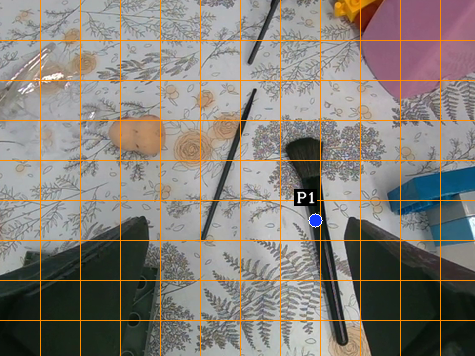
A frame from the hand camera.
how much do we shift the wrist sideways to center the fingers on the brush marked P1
Right by 2.5 in
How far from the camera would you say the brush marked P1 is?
13.3 in
